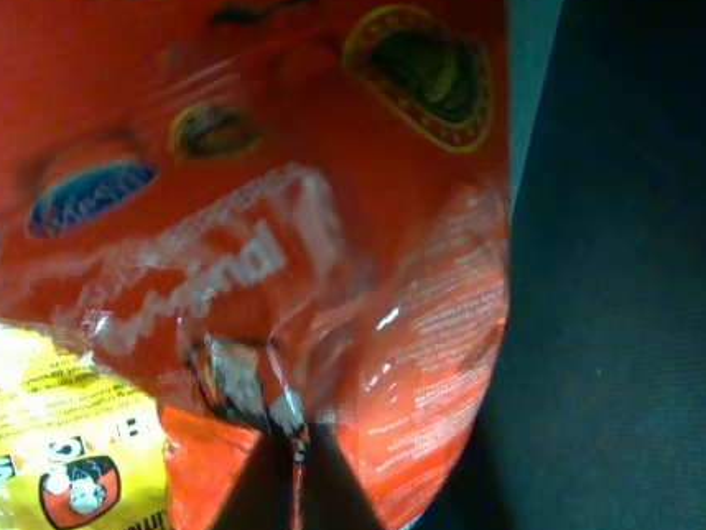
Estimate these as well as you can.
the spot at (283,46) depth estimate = 0.108 m
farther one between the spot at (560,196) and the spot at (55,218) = the spot at (560,196)
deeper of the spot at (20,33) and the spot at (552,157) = the spot at (552,157)
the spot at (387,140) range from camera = 0.116 m
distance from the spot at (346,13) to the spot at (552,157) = 0.067 m
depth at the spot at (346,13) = 0.110 m
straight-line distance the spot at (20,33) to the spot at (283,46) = 0.049 m
